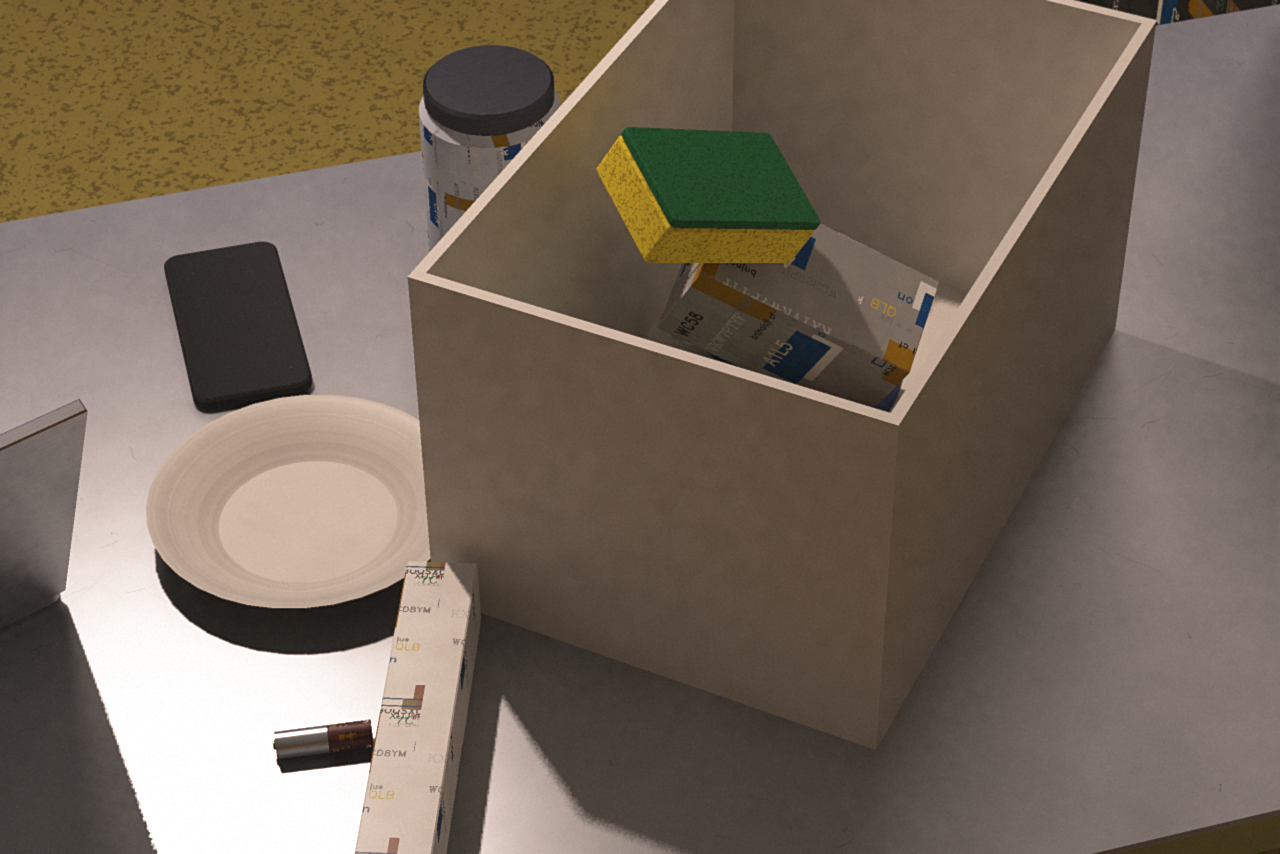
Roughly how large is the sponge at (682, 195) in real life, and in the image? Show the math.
Physical size ≈ 10.8 cm
Endpoints: (609, 195), (804, 195)
Apparent size = 804 - 609 = 195 px
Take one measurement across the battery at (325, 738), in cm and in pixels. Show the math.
Physical size ≈ 5.1 cm
Endpoints: (272, 745), (372, 732)
Apparent size = sqrt((372 - 272)^2 + (745 - 732)^2) = 101 px
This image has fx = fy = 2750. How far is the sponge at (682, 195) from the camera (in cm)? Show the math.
Distance from the camera = focal length * physical size / apparent size = 2750 * 10.8 / 195 = 152.3 cm
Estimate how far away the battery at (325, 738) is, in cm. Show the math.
Distance from the camera = focal length * physical size / apparent size = 2750 * 5.1 / 101 = 138.9 cm
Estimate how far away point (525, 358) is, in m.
1.353
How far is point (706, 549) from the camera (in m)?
1.378
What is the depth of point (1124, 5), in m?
2.892
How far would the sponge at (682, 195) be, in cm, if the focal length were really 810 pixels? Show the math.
Distance from the camera = focal length * physical size / apparent size = 810 * 10.8 / 195 = 44.9 cm
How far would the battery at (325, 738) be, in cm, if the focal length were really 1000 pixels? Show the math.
Distance from the camera = focal length * physical size / apparent size = 1000 * 5.1 / 101 = 50.5 cm
